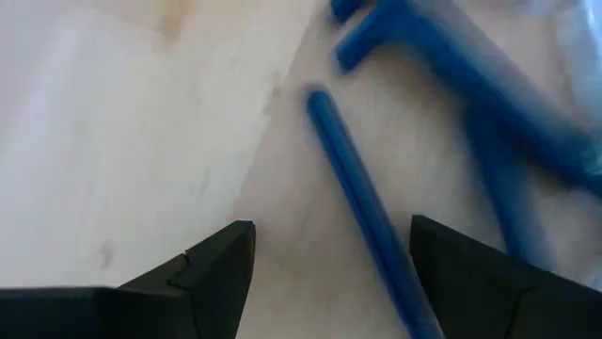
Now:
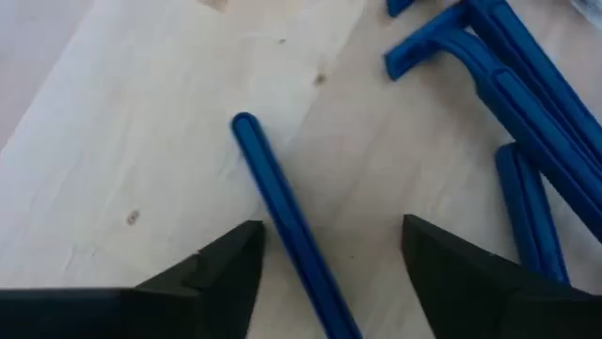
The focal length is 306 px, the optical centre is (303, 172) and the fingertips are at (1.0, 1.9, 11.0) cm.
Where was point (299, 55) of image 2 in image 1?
[253, 71]
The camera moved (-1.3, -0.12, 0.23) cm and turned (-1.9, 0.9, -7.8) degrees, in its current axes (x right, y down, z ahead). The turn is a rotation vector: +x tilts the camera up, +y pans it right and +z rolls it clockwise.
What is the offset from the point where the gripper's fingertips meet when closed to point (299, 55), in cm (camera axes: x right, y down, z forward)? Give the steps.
Same point in image 1: (253, 71)
Lens distortion: small
Without the rotation = (253, 71) rotated by (1.9, -0.9, 7.8) degrees = (263, 53)
Disparity in x = 263 - 299 = -36 px
Pixels from centre = 263 - 303 = -40 px
Depth = (focal length · move right - pixels from centre · move ahead) / disparity = (306 · (-1.3) - (-40) · 0.23) / (-36) = (-397.8 - (-9.2)) / (-36) = -388.6 / (-36) = 10.8 cm
Right of the camera = (x - centre x) · depth / focal length = (299 - 303) · 10.8 / 306 = -0.1 cm
Down from the camera = (y - centre y) · depth / focal length = (55 - 172) · 10.8 / 306 = -4.1 cm
From the fingertips = (right, down, depth) - fingertips = (-0.1, -4.1, 10.8) - (1.0, 1.9, 11.0) = (-1.1, -6.0, -0.2) cm
Between the fingers? no
